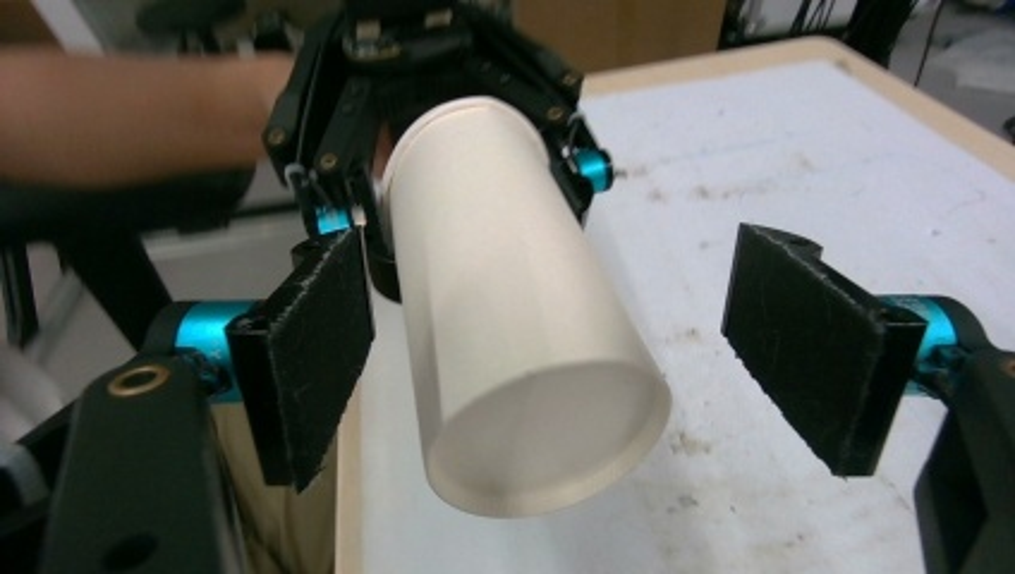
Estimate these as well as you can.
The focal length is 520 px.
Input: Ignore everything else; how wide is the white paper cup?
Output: The white paper cup measures 1.7 in across.
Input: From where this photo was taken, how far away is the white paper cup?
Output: The range from the camera to the white paper cup is 3.5 in.
